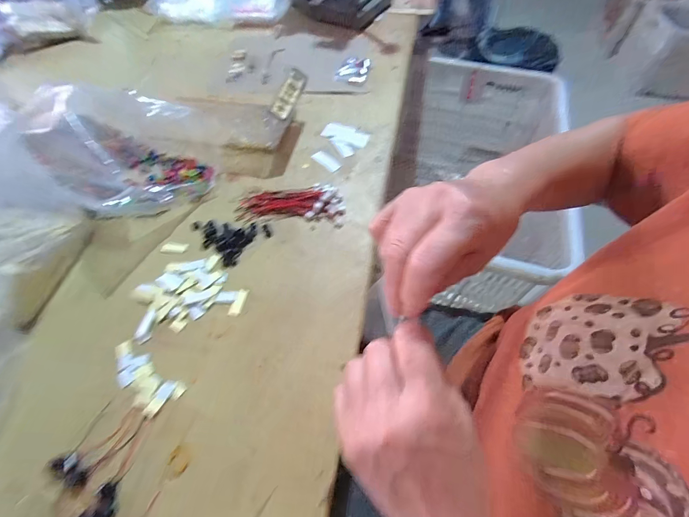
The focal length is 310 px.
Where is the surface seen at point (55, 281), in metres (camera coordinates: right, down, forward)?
(-0.305, 0.024, 0.331)

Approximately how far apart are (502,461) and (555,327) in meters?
0.117

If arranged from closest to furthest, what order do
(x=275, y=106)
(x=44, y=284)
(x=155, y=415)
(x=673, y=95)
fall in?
(x=155, y=415)
(x=44, y=284)
(x=275, y=106)
(x=673, y=95)

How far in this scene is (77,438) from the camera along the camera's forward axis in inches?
10.42

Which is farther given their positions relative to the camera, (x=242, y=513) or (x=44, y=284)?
(x=44, y=284)

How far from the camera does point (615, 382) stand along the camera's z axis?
20.8 cm

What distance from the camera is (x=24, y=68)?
0.587 metres

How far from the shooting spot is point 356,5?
71.9cm

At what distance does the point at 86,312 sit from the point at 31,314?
0.044m

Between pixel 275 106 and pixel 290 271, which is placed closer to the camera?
pixel 290 271

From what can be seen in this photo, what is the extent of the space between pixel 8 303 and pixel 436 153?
1.016 m

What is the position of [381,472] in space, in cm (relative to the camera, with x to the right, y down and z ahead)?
(2.1, 11.8, 17.4)

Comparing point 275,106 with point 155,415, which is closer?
point 155,415

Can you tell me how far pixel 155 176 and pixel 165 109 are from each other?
94 millimetres

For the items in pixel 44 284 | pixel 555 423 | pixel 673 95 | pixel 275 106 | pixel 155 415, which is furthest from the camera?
pixel 673 95

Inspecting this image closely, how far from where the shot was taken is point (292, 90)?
45.4cm

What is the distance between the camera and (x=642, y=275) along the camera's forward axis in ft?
0.762

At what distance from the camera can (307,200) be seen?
40.4cm

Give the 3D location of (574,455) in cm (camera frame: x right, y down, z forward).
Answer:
(15.3, 13.1, 20.8)

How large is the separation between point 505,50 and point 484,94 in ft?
1.713

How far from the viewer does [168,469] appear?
0.255 m

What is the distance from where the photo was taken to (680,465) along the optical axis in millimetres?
157

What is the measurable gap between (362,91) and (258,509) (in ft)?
1.945
